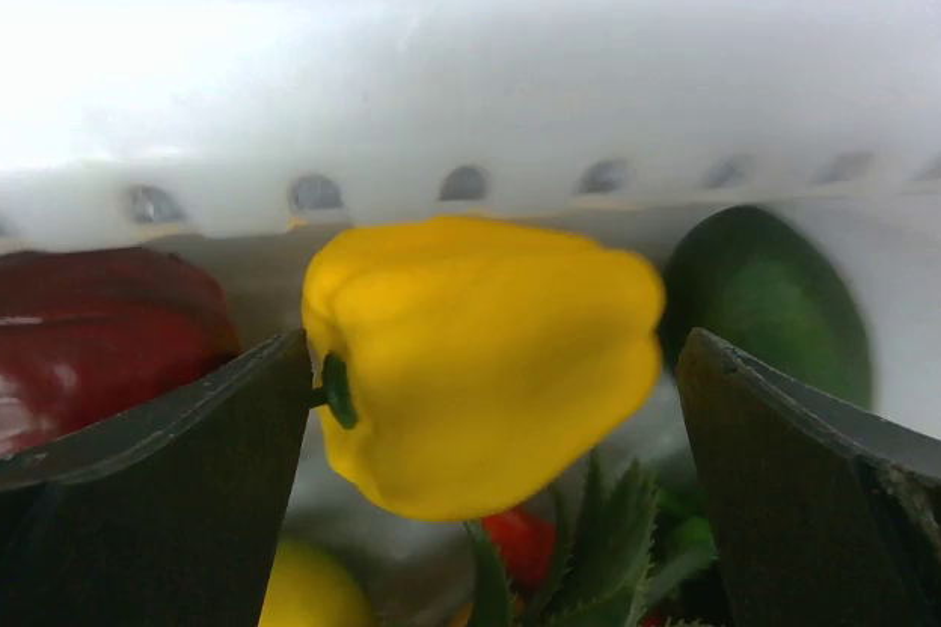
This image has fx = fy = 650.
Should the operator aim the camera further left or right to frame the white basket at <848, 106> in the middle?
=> Right.
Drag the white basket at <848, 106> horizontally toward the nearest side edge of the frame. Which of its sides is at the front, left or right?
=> Right.
